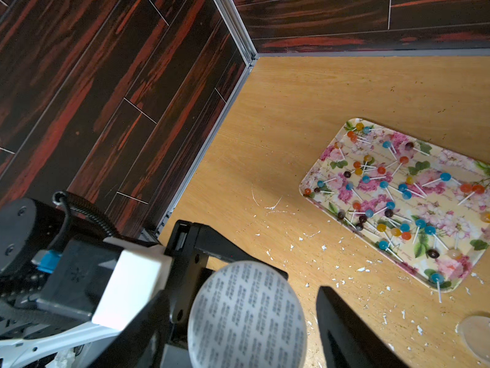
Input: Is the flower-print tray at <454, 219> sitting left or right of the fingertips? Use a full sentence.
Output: With the gripper as reference, the flower-print tray at <454, 219> sits to the right.
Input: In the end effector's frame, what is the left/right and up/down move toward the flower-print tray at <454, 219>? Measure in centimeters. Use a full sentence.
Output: The alignment correction needed for the flower-print tray at <454, 219> in the tool frame is 35.9 centimeters right and 11.8 centimeters down.
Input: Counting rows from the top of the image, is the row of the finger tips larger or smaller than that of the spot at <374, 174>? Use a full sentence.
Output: The row number is larger for the finger tips.
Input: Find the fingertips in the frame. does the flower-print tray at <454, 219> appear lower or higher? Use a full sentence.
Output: In the frame, the flower-print tray at <454, 219> appears higher than the fingertips.
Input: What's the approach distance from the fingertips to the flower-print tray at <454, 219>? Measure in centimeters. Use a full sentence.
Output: Along the tool axis, the flower-print tray at <454, 219> sits beyond the tool tip by 22.3 centimeters.
